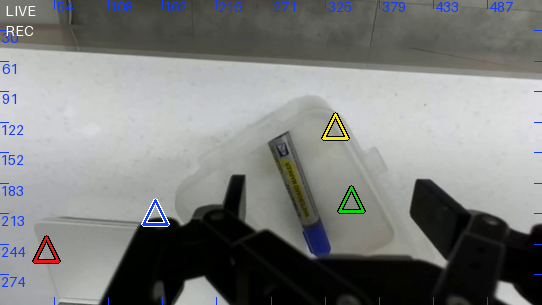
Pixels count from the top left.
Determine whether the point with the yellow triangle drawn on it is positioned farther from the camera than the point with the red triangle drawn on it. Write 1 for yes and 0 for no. 0
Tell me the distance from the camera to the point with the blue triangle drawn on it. 29.5 cm
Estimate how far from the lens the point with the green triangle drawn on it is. 27.6 cm
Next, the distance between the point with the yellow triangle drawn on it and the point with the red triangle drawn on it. 29.2 cm
